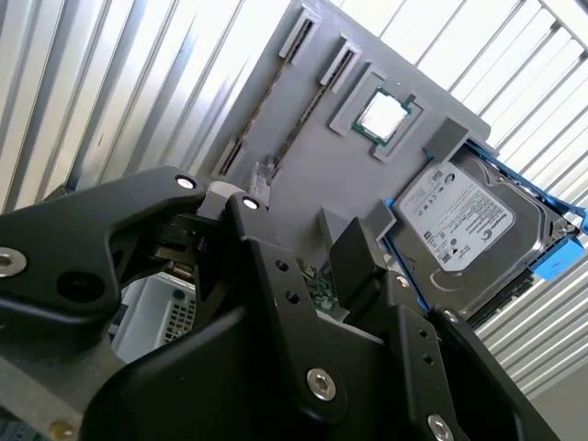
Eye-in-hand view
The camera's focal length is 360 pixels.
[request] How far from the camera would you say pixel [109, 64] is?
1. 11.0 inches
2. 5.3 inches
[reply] 1.
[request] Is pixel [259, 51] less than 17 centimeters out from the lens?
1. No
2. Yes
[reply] 1.
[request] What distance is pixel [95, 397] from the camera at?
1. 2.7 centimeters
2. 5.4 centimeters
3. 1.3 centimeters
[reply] 2.
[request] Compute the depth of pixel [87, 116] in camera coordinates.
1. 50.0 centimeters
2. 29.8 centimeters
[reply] 2.
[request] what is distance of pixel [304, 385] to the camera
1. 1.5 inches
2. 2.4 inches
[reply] 2.
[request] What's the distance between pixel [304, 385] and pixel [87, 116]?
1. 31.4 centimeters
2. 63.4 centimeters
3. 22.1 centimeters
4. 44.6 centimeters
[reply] 1.
